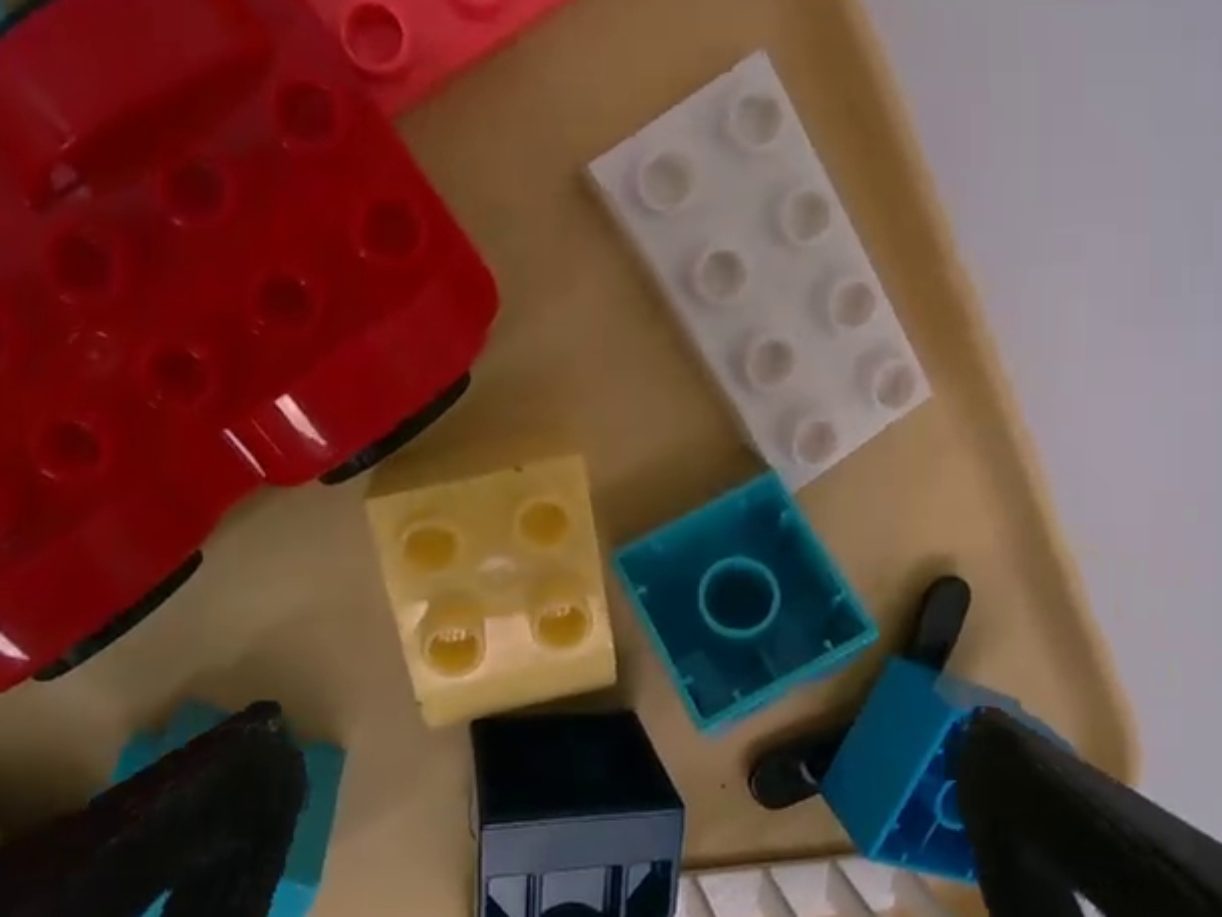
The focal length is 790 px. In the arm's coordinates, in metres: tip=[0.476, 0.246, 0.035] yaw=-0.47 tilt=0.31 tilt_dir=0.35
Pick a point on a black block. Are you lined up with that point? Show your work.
Black block: at (577, 801)
Where the gripper would land: (580, 637)
Offset right in the image ≈ -0.002 m
Offset up in the image ≈ -0.027 m
Image right, in the arm's axes = (cos(yaw), sin(yaw)) = (cos(-0.47), sin(-0.47)) = (0.892, -0.453)
Image up, in the arm's axes = (-sin(yaw), cos(yaw)) = (0.453, 0.892)
Move = offset right · image right + offset up · image up = -0.002 · (0.892, -0.453) + (-0.027) · (0.453, 0.892) = (-0.014, -0.023) m
Goal = tip + move = (0.476, 0.246) + (-0.014, -0.023) = (0.462, 0.223) m
Distance to move = √((-0.014)² + (-0.023)²) = 0.027 m
Lined up (within 0.02 m)? 0.027 ≥ 0.02, so no
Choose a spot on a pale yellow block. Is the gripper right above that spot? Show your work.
Pale yellow block: at (519, 648)
Where the gripper would land: (580, 637)
Offset right in the image ≈ -0.009 m
Offset up in the image ≈ -0.001 m
Image right, in the arm's axes = (cos(yaw), sin(yaw)) = (cos(-0.47), sin(-0.47)) = (0.892, -0.453)
Image up, in the arm's axes = (-sin(yaw), cos(yaw)) = (0.453, 0.892)
Move = offset right · image right + offset up · image up = -0.009 · (0.892, -0.453) + (-0.001) · (0.453, 0.892) = (-0.008, 0.003) m
Goal = tip + move = (0.476, 0.246) + (-0.008, 0.003) = (0.468, 0.249) m
Distance to move = √((-0.008)² + 0.003²) = 0.009 m
Lined up (within 0.02 m)? 0.009 < 0.02, so yes
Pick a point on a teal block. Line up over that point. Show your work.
Teal block: at (748, 598)
Where the gripper would land: (580, 637)
Offset right in the image ≈ 0.030 m
Offset up in the image ≈ 0.002 m
Image right, in the arm's axes = (cos(yaw), sin(yaw)) = (cos(-0.47), sin(-0.47)) = (0.892, -0.453)
Image up, in the arm's axes = (-sin(yaw), cos(yaw)) = (0.453, 0.892)
Move = offset right · image right + offset up · image up = 0.030 · (0.892, -0.453) + 0.002 · (0.453, 0.892) = (0.028, -0.012) m
Goal = tip + move = (0.476, 0.246) + (0.028, -0.012) = (0.504, 0.234) m
Distance to move = √(0.028² + (-0.012)²) = 0.030 m
Lined up already (within 0.02 m)? 0.030 ≥ 0.02, so no
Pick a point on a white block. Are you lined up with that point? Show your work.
White block: at (766, 280)
Where the gripper would land: (580, 637)
Offset right in the image ≈ 0.034 m
Offset up in the image ≈ 0.055 m
Image right, in the arm's axes = (cos(yaw), sin(yaw)) = (cos(-0.47), sin(-0.47)) = (0.892, -0.453)
Image up, in the arm's axes = (-sin(yaw), cos(yaw)) = (0.453, 0.892)
Move = offset right · image right + offset up · image up = 0.034 · (0.892, -0.453) + 0.055 · (0.453, 0.892) = (0.055, 0.034) m
Goal = tip + move = (0.476, 0.246) + (0.055, 0.034) = (0.531, 0.280) m
Distance to move = √(0.055² + 0.034²) = 0.065 m
Lined up (within 0.02 m)? 0.065 ≥ 0.02, so no
